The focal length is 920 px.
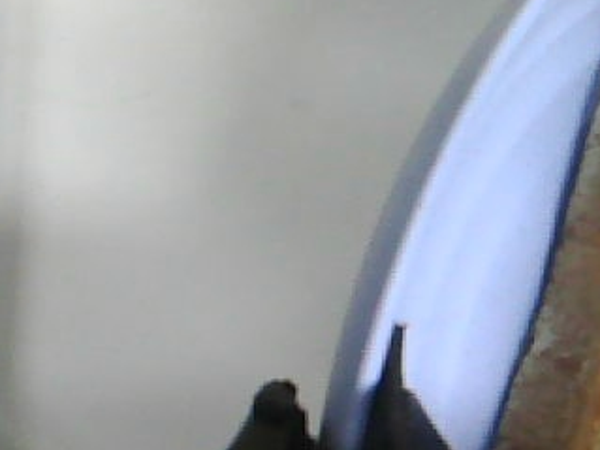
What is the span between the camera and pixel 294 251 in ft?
0.822

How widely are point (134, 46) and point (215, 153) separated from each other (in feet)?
0.108

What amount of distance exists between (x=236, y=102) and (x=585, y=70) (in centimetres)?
11.0

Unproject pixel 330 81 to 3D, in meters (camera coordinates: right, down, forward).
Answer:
(0.009, -0.041, 0.267)

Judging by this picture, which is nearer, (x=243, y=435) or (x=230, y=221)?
(x=243, y=435)

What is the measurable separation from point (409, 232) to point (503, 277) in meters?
0.047

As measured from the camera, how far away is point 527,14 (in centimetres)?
12.0

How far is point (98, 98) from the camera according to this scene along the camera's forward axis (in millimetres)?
222

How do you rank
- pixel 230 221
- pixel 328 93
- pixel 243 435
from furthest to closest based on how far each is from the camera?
pixel 328 93 → pixel 230 221 → pixel 243 435

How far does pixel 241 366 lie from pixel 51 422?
5.3cm

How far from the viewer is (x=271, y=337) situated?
0.794 ft

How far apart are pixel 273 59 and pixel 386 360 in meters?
0.157

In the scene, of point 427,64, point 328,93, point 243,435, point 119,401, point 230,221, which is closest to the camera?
point 243,435

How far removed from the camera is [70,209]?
0.214 metres

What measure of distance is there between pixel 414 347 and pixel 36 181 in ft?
0.353

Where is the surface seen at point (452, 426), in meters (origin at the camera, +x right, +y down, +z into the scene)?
(0.025, 0.033, 0.148)

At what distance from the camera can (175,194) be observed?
23.1cm

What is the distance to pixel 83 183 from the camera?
21.7 cm

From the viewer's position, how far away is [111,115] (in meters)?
0.224

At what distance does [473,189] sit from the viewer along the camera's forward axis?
0.146 meters

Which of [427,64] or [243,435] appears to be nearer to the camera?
[243,435]

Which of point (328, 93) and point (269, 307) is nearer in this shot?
point (269, 307)

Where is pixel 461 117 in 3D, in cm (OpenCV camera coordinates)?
(2.0, -1.3, 11.5)
